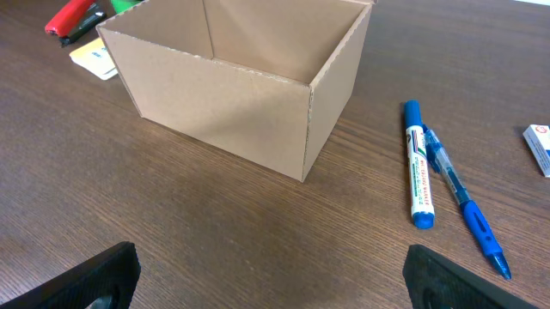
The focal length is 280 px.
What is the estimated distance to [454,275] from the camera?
0.071 m

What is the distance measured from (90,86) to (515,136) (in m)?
0.480

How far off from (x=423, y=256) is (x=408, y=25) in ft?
1.410

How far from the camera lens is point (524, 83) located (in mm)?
321

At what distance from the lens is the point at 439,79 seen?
0.332 m

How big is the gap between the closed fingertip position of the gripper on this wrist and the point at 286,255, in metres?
0.122

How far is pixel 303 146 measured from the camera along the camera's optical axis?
215 millimetres

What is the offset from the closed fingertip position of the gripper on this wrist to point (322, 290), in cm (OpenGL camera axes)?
(3.5, -6.0, -9.8)

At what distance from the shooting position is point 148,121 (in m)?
0.305

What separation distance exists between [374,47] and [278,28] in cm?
15.2

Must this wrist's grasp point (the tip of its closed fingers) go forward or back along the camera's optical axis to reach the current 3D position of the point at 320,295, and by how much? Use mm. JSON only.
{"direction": "forward", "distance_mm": 96}

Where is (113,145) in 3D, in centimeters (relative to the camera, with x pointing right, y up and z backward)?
(-16.4, 0.8, -28.5)

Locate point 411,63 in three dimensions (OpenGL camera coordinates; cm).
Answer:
(17.7, 11.4, -35.4)

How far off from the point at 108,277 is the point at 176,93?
0.199 m

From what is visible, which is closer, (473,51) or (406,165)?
(406,165)

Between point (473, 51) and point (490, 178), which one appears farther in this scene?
point (473, 51)

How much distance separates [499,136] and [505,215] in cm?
9.2

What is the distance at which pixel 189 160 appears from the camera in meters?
0.269

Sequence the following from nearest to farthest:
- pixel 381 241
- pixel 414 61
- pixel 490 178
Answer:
pixel 381 241
pixel 490 178
pixel 414 61

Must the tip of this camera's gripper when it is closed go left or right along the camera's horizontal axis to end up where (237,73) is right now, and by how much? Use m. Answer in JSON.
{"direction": "left", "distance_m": 0.024}

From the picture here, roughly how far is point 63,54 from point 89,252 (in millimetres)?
328

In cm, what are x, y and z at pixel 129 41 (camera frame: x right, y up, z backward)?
(-11.6, 9.1, -22.5)

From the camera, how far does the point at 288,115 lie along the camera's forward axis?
19.9 cm

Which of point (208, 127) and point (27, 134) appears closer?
point (208, 127)

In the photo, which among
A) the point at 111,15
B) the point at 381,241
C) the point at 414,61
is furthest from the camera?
the point at 111,15

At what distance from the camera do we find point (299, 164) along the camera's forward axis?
23.5cm

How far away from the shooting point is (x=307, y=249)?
0.211 meters
